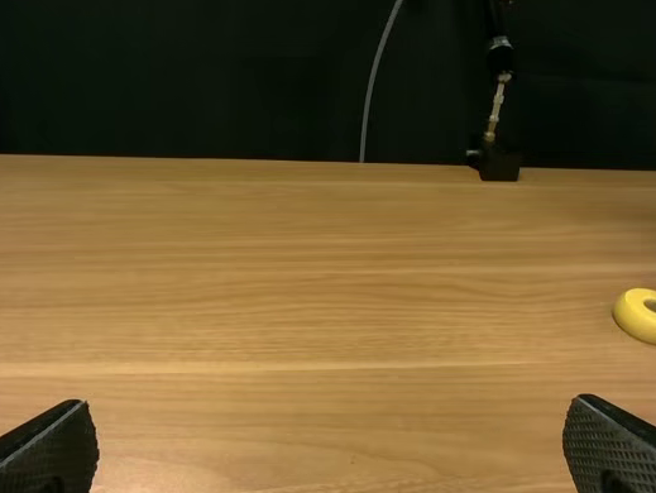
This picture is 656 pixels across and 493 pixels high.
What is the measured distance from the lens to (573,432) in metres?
0.079

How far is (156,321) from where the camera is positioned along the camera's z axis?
33.5cm

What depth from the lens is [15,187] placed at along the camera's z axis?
1.627ft

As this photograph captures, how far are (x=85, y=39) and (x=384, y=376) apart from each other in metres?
0.577

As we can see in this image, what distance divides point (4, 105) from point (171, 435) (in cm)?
60.2

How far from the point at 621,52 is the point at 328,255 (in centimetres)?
56.0

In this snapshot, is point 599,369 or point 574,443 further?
point 599,369

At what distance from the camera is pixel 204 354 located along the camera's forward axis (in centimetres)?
31.2

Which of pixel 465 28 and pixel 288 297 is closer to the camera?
pixel 288 297

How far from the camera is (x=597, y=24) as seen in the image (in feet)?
2.191

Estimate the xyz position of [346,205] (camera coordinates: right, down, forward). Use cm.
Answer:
(1.9, -4.2, 51.0)

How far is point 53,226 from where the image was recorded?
0.434 meters

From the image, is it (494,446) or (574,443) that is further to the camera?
(494,446)

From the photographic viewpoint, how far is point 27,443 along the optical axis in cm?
6.7

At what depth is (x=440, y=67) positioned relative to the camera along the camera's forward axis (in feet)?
2.191

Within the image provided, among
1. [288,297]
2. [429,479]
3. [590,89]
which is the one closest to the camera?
[429,479]

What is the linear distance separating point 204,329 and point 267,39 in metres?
0.445

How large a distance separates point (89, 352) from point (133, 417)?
0.065 m

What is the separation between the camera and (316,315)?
0.354 meters

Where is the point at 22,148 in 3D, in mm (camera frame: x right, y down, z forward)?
(-429, -137, 682)

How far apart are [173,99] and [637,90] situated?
2.165ft

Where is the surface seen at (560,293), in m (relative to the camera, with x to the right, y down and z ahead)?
(0.187, 0.038, 0.398)

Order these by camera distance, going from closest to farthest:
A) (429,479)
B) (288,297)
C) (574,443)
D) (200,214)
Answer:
1. (574,443)
2. (429,479)
3. (288,297)
4. (200,214)
